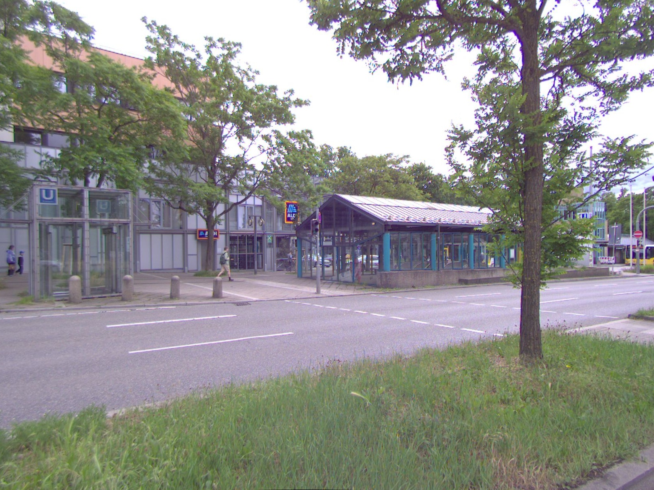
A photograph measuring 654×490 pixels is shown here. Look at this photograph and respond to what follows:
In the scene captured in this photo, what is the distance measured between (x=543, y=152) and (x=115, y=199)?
14.5 m

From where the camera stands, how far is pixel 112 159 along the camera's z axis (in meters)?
15.2

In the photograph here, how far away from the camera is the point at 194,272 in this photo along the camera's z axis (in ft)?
81.4

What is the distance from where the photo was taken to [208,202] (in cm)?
2542

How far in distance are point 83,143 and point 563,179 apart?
734 inches

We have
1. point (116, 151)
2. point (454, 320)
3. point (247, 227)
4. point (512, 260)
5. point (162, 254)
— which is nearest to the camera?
point (512, 260)

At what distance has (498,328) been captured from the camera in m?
7.99

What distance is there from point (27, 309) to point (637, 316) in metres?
15.2

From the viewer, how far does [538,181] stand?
4.99 m

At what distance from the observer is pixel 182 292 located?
46.0 feet

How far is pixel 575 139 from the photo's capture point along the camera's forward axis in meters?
4.29

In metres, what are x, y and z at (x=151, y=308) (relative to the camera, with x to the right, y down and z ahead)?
(-5.03, 1.74, 11.28)

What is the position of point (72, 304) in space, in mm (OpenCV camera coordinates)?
(-7426, 1669, 11412)

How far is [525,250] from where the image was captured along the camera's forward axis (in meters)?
4.42

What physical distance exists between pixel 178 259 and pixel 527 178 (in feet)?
91.0

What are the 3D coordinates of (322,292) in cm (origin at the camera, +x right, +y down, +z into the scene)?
(-20, 180, 1573)

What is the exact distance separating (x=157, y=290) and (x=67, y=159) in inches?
231

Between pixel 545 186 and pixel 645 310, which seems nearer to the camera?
pixel 545 186

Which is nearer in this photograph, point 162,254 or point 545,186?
point 545,186

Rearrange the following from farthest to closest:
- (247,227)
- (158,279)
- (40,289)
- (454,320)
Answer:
(247,227), (158,279), (40,289), (454,320)

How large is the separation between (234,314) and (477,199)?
692 centimetres

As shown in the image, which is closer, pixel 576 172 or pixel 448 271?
pixel 576 172

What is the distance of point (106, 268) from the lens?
46.8ft
